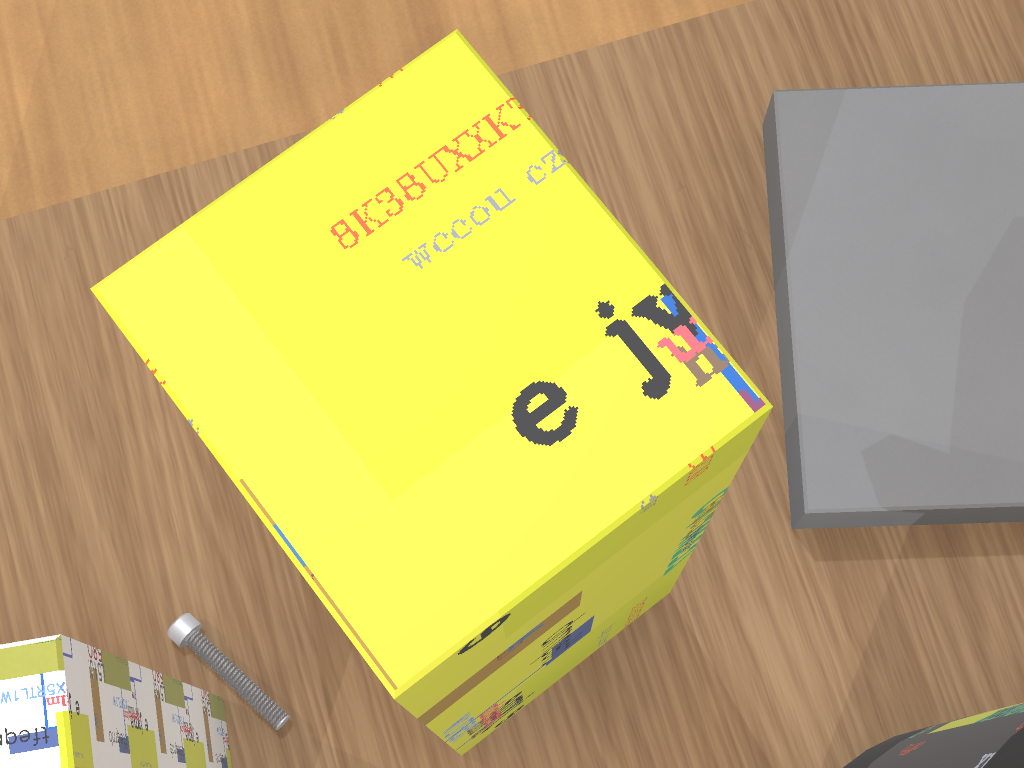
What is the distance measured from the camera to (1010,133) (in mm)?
433

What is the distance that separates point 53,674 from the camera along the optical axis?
0.278 meters

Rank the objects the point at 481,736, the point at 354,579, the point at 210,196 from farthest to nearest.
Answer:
the point at 210,196 > the point at 481,736 > the point at 354,579

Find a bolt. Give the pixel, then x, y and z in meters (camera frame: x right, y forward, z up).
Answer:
(225, 668), at (-0.071, 0.420, -0.071)

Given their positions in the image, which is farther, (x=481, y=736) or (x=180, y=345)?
(x=481, y=736)

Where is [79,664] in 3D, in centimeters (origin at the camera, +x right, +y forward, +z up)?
(-7.4, 28.9, -4.8)

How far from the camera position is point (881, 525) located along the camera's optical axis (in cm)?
43.0

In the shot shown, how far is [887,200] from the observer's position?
429 mm

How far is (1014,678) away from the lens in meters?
0.422

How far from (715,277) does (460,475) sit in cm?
22.8

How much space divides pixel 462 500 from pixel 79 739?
9.1 centimetres

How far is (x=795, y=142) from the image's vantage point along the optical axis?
0.433 m

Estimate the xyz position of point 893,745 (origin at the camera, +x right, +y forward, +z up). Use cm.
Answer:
(8.6, 38.3, -8.2)

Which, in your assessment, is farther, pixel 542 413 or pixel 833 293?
pixel 833 293

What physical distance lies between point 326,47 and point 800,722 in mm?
221

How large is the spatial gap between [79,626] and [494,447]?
22.8 centimetres

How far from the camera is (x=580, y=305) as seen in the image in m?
0.240

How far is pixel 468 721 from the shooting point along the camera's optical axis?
343mm
